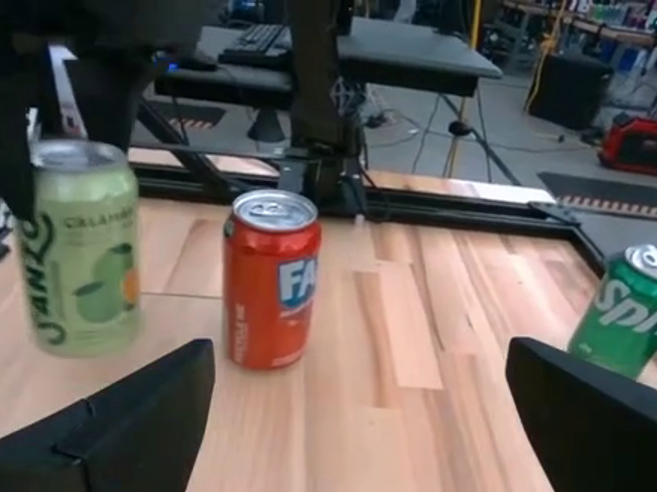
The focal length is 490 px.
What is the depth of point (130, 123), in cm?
29.5
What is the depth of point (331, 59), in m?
0.530
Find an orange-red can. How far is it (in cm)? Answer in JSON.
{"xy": [273, 229], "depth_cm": 29.5}
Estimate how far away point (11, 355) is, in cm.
40.3
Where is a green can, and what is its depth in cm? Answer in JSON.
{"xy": [645, 292], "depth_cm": 39.8}
